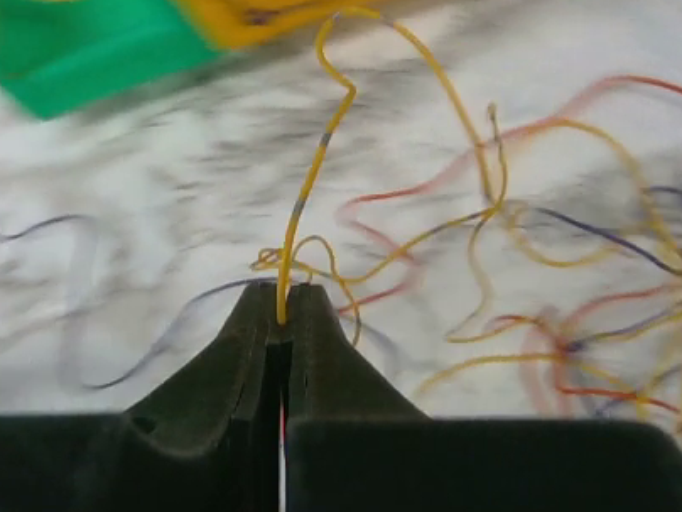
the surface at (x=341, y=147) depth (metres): 0.313
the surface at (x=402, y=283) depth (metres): 0.311
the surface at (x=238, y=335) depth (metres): 0.108
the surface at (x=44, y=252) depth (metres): 0.386
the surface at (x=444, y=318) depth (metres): 0.306
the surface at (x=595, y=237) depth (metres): 0.279
